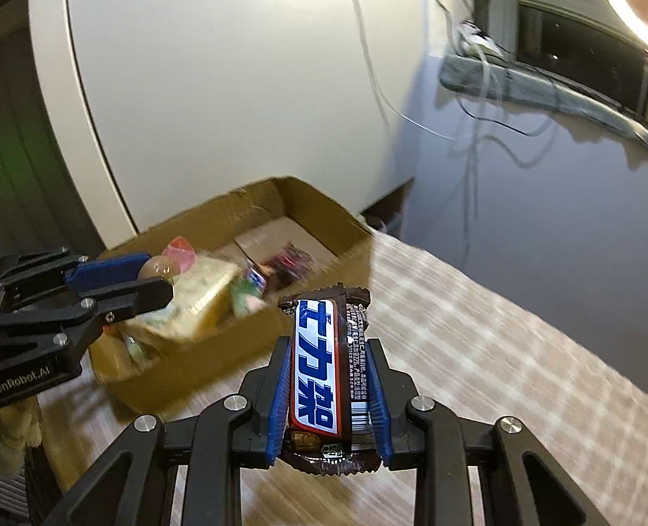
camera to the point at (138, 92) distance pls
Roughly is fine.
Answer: about 22 centimeters
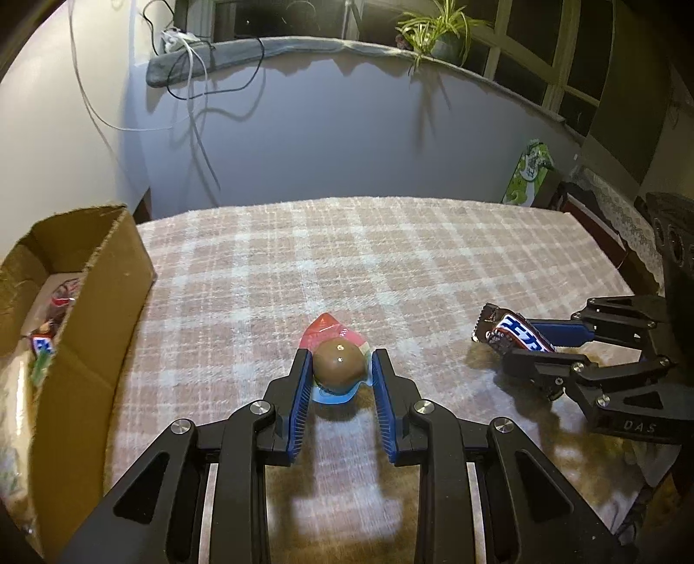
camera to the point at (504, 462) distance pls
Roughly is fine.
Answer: about 5 centimeters
